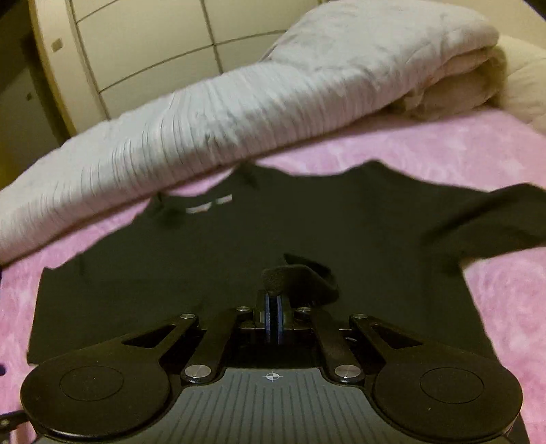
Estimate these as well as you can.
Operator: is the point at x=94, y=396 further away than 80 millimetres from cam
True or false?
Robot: false
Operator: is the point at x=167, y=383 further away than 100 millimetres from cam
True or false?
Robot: false
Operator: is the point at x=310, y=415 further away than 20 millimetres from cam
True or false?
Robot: true
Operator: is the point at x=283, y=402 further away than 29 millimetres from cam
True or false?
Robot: true
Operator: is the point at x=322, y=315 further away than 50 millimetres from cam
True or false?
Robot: true
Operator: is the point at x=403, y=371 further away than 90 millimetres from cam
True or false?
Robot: false
